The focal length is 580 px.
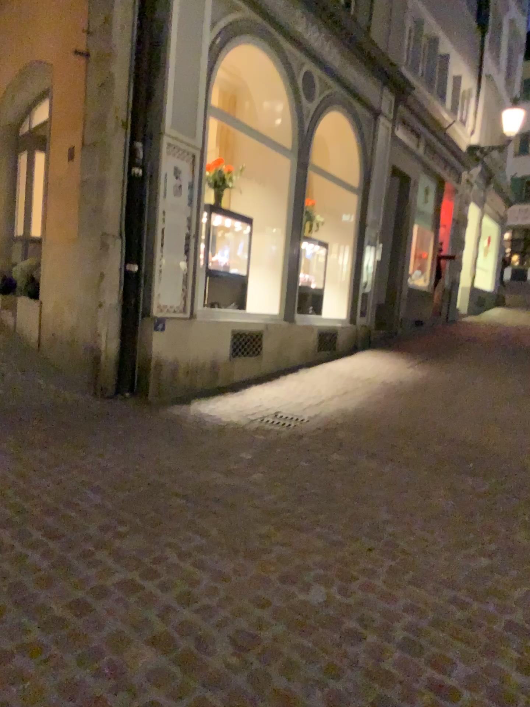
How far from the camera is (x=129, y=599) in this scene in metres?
2.09

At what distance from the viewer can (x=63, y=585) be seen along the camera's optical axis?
2127 mm

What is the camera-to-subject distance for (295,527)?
282 cm

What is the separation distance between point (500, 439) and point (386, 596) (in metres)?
2.83

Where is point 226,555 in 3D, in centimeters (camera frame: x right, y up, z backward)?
(-16, -90, -248)

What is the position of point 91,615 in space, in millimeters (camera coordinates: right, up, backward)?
(-586, -915, -1967)

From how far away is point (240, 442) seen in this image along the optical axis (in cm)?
413

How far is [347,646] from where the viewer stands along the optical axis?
6.54 feet

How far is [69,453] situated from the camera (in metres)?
3.49

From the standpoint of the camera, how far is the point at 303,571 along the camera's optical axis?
2.43 metres

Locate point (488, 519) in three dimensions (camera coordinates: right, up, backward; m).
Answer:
(1.23, -0.95, -3.18)

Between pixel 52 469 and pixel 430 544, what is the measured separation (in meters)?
2.03

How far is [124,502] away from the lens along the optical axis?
2.88 metres

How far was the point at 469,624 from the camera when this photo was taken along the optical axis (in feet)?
7.27

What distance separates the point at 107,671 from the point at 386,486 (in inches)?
84.4

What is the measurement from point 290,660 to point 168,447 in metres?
2.10

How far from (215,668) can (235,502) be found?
48.7 inches
